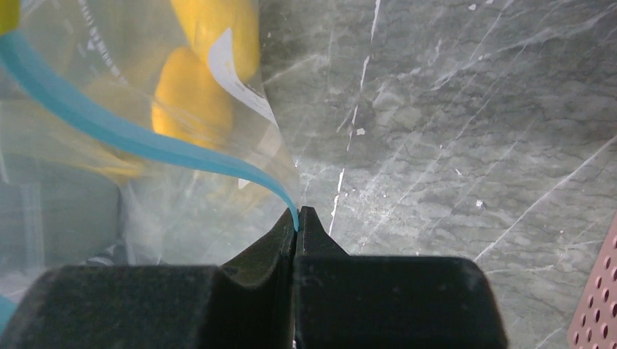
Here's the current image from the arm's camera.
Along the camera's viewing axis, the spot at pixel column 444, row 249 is 0.27 metres out.
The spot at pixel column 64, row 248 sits 0.40 metres from the camera.
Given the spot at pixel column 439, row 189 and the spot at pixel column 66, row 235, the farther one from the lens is the spot at pixel column 66, row 235.
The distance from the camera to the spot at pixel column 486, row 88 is 0.23 metres.
